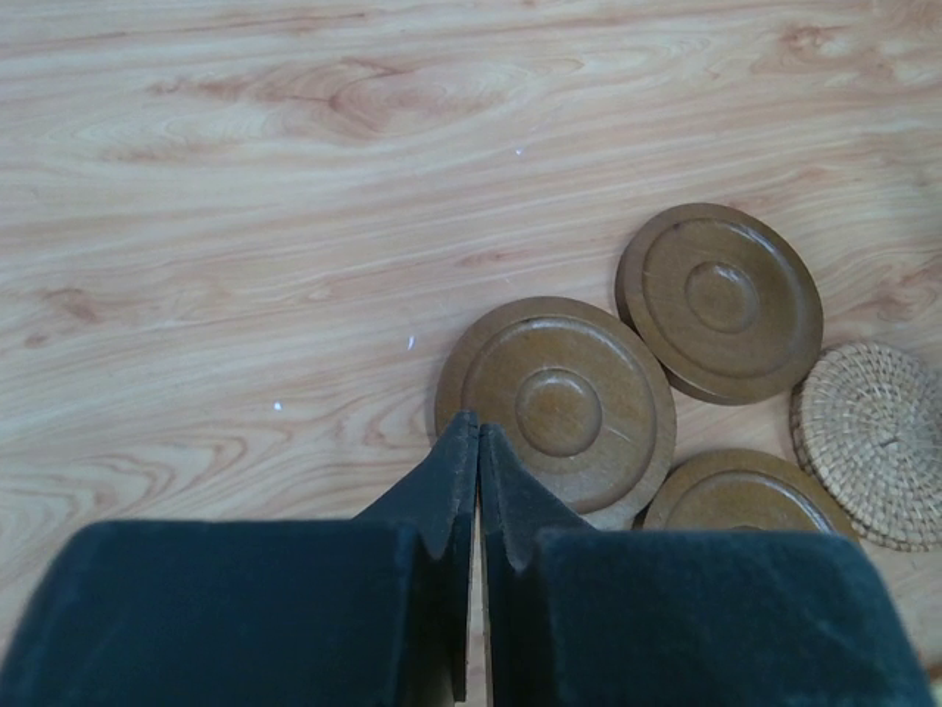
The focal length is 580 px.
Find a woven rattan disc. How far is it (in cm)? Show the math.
Pixel: (869, 404)
Opposite edges: (866, 343), (866, 536)
Size in pixels = 536 - 343 = 193 px
Physical size ≈ 9.8 cm
Depth = focal length × physical size / size in pixels = 580 × 9.8 / 193 = 29.5 cm
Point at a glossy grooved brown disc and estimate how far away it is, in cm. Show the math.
Pixel: (714, 290)
Opposite edges: (656, 217), (788, 387)
Size in pixels = √((788 - 656)² + (387 - 217)²) = 215 px
Physical size ≈ 10.8 cm
Depth = focal length × physical size / size in pixels = 580 × 10.8 / 215 = 29.1 cm
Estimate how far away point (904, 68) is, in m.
0.391
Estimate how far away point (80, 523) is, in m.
0.217
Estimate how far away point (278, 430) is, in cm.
24.2
